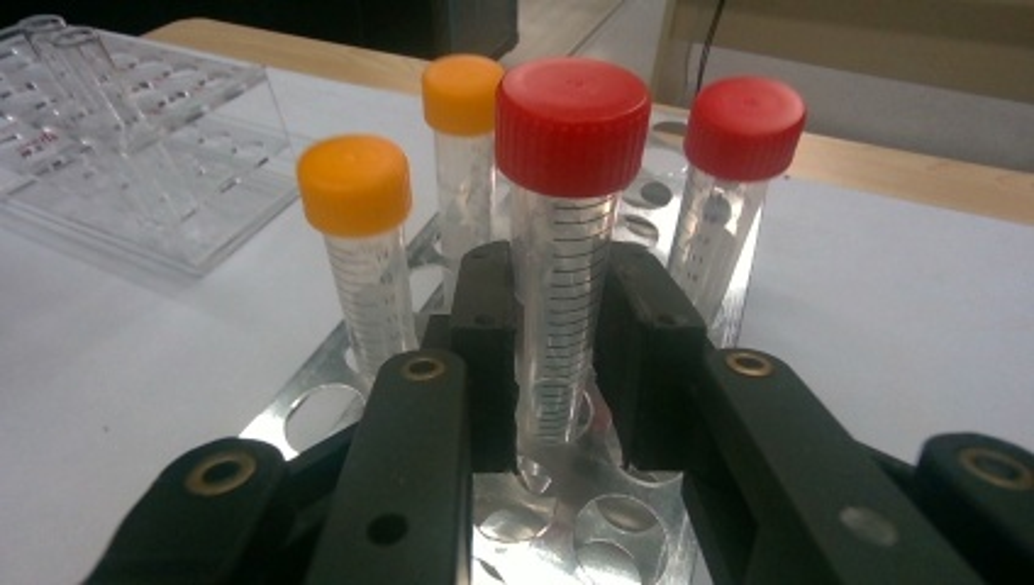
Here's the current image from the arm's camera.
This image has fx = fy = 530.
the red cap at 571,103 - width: 1.8 cm
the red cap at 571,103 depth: 6.1 cm
